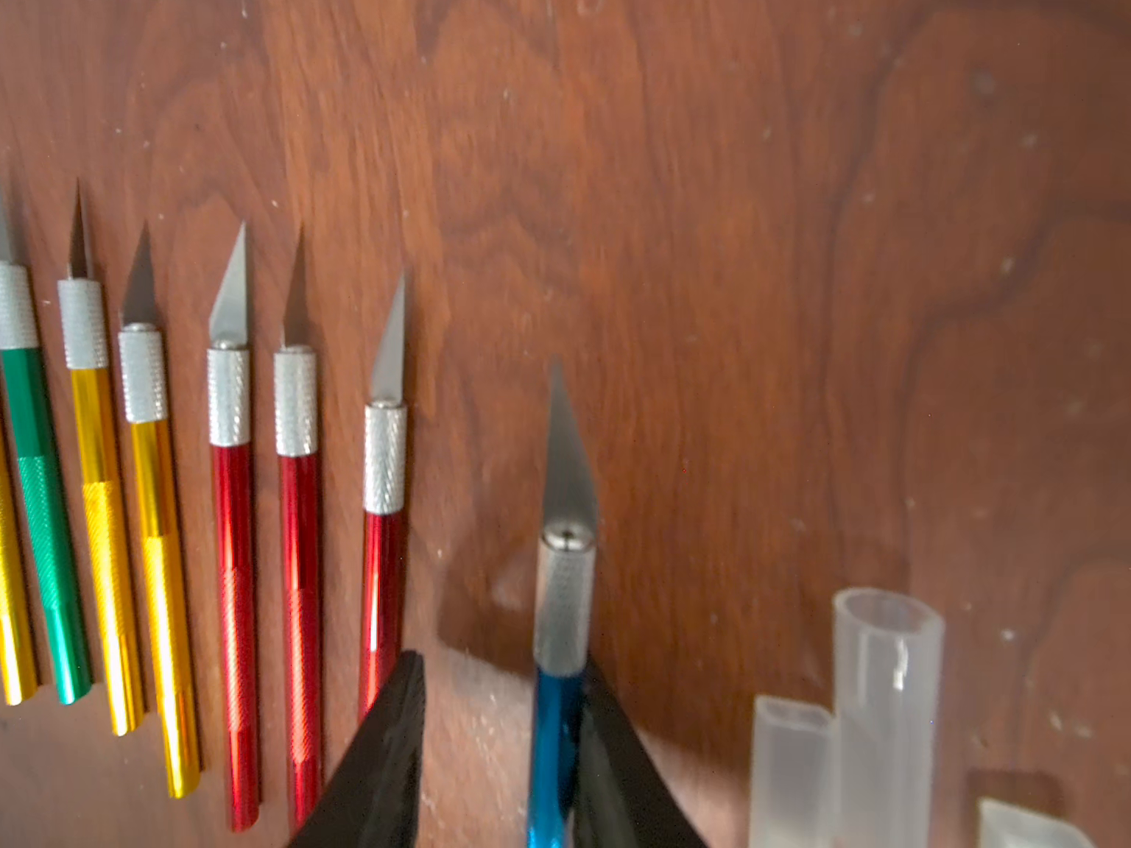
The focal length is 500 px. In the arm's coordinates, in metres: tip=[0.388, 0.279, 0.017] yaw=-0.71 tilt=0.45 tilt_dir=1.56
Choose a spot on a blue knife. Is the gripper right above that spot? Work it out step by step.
Blue knife: at (560, 615)
Spot straight below the gripper: (511, 655)
Gap right in the picture ≈ 0.010 m
Gap up in the picture ≈ 0.013 m
Picture right, in the arm's axes = (cos(yaw), sin(yaw)) = (cos(-0.71), sin(-0.71)) = (0.758, -0.652)
Picture up, in the arm's axes = (-sin(yaw), cos(yaw)) = (0.652, 0.758)
Move = gap right × picture right + gap up × picture up = 0.010 × (0.758, -0.652) + 0.013 × (0.652, 0.758) = (0.016, 0.003) m
Target = tip + move = (0.388, 0.279) + (0.016, 0.003) = (0.404, 0.282) m
Distance to move = √(0.016² + 0.003²) = 0.016 m
Lined up (within 0.02 m)? 0.016 < 0.02, so yes
